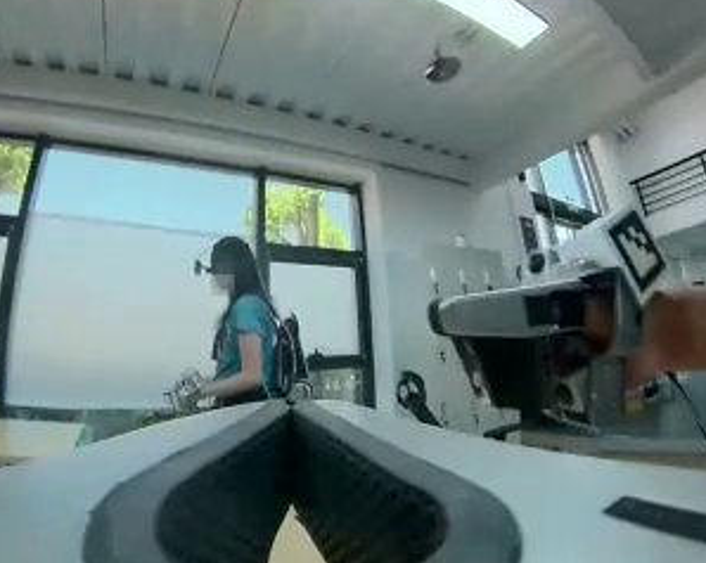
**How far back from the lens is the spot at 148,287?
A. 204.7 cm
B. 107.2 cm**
A

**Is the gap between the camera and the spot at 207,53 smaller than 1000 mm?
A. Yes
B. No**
B

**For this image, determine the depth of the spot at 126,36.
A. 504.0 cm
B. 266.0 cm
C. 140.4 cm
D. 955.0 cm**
C

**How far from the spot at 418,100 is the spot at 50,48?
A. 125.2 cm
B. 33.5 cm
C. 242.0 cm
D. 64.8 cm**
C

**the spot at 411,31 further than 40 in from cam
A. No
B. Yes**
B

